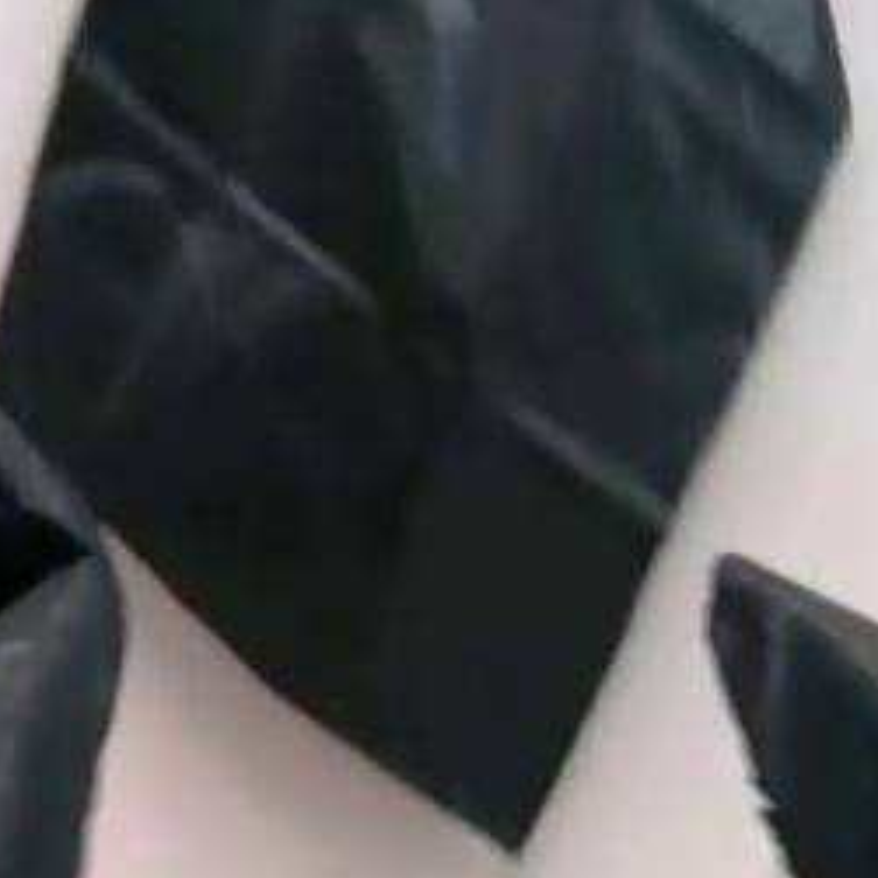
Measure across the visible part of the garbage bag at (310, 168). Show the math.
Real size: about 28.8 cm
Opposite edges: (69, 67), (746, 351)
Size in pixels = sqrt((746 - 69)^2 + (351 - 67)^2) = 734 px
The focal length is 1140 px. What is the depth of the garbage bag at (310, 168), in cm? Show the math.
Depth = focal length * real size / size in pixels = 1140 * 28.8 / 734 = 44.7 cm
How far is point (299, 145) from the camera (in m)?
0.442
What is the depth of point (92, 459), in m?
0.500
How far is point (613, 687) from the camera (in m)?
0.461
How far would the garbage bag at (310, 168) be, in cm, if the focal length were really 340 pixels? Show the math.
Depth = focal length * real size / size in pixels = 340 * 28.8 / 734 = 13.3 cm
